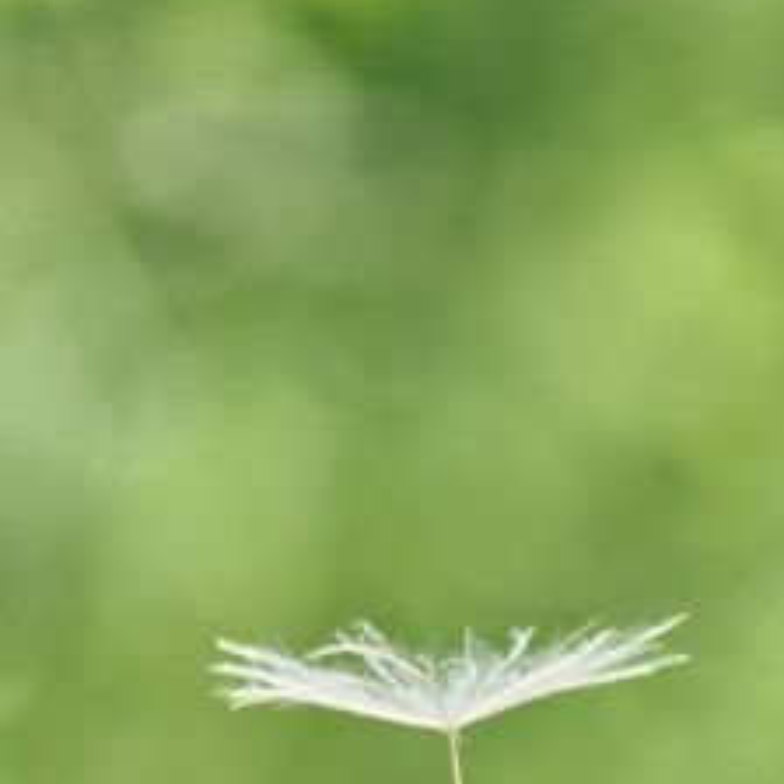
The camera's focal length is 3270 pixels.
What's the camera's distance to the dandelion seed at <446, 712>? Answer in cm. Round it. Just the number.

9

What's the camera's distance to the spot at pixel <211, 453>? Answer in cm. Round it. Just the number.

10

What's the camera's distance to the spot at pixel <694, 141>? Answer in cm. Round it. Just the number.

11

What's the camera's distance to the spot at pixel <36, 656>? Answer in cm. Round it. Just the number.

10

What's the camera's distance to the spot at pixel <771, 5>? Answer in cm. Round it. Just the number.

11

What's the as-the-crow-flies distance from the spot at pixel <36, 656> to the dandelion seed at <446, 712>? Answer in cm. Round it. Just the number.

2

